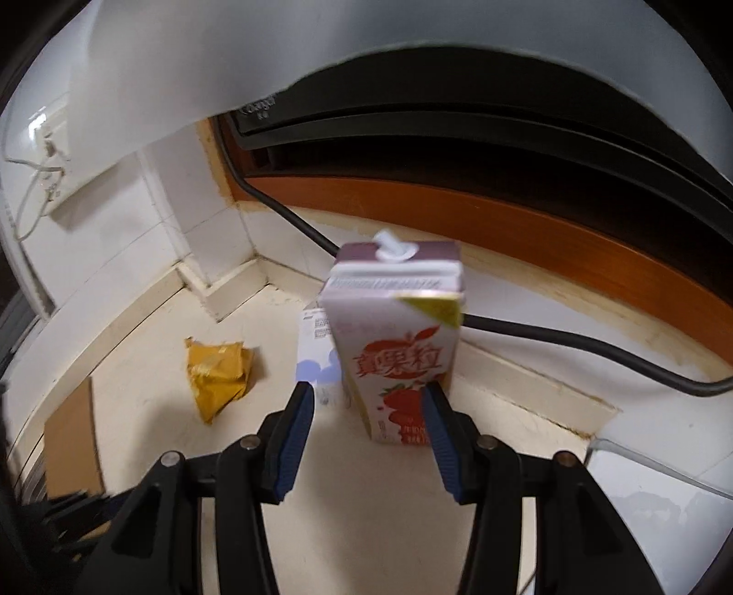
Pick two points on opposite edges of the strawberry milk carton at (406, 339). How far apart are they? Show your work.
True size ≈ 4.9 cm
Opposite edges: (331, 328), (455, 347)
Apparent size = √((455 - 331)² + (347 - 328)²) = 125 px
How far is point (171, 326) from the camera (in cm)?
33.5
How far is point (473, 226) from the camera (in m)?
0.13
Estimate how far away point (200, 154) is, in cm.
23.3
